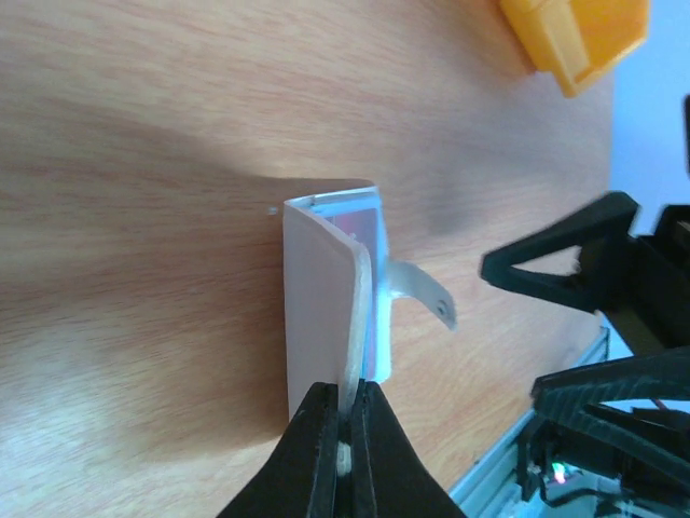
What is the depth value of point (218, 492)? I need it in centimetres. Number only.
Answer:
15.7
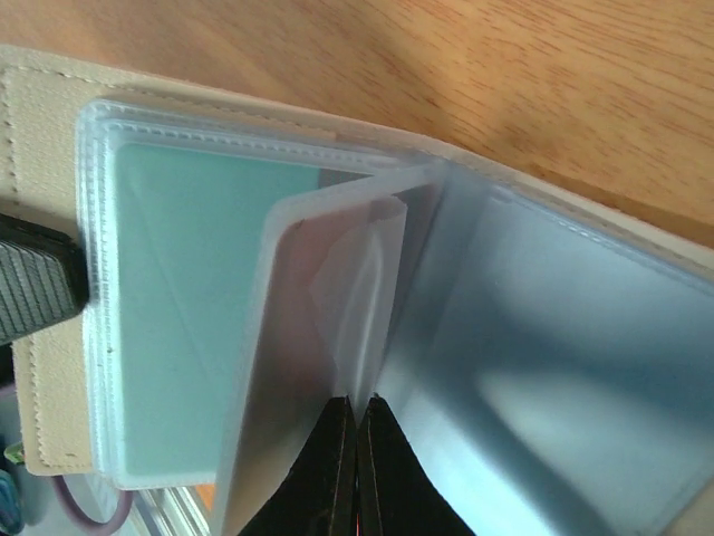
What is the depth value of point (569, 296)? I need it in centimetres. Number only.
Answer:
8.4
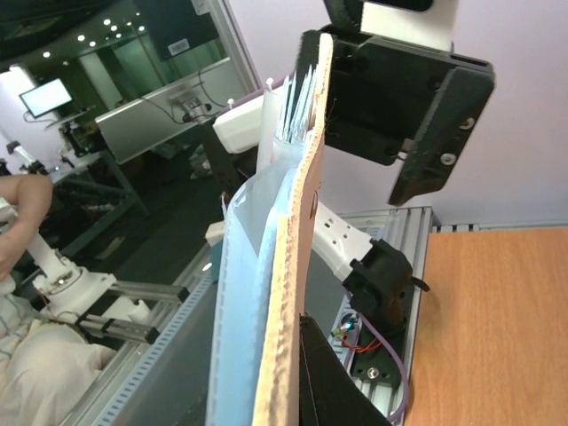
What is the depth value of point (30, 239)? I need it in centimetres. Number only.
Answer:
84.1
